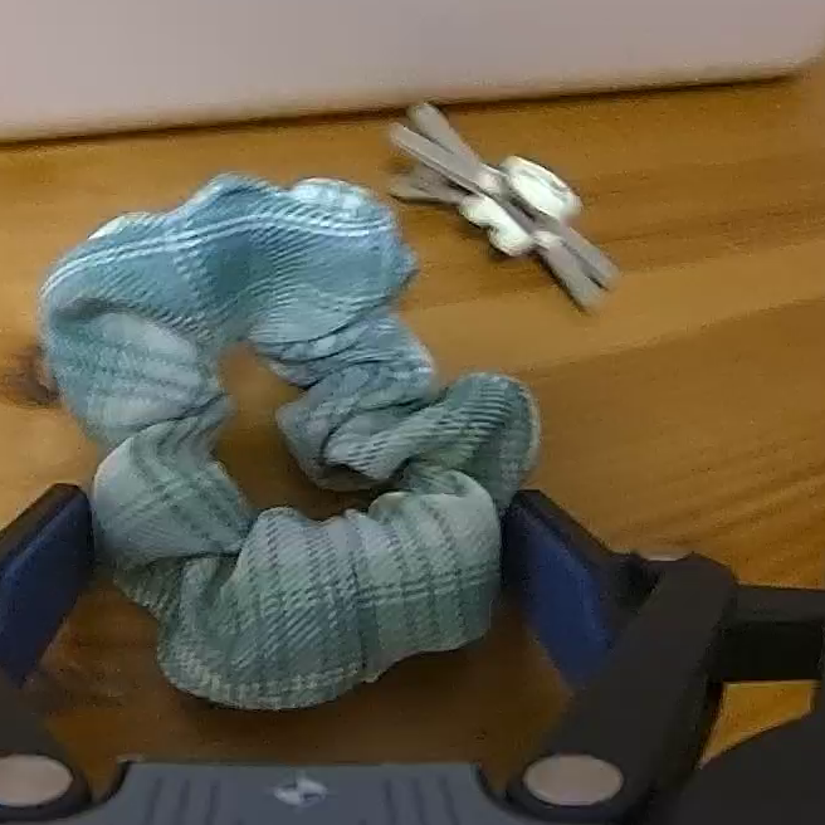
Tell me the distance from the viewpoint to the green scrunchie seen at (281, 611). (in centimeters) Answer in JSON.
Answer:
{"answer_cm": 12.6}
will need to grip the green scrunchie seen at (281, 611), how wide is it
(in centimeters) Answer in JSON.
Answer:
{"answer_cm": 5.8}
